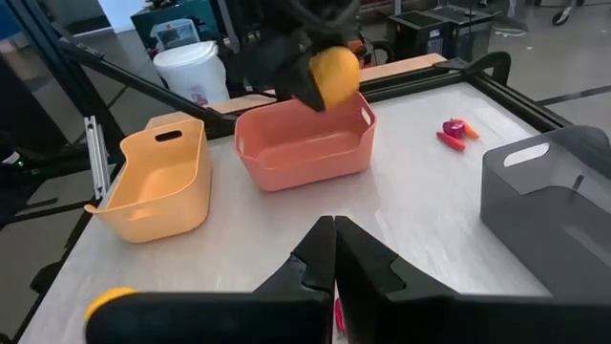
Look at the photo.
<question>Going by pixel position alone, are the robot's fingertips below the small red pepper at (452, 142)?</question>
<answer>Yes.</answer>
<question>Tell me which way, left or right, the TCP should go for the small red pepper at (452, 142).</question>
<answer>Right.</answer>
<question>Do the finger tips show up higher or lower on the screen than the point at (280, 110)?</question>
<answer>Lower.</answer>
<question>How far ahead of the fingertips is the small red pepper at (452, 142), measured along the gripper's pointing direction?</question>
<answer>~35.8 centimetres.</answer>
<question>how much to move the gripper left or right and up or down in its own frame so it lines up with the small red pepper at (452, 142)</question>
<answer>21.1 centimetres right; 6.5 centimetres down.</answer>
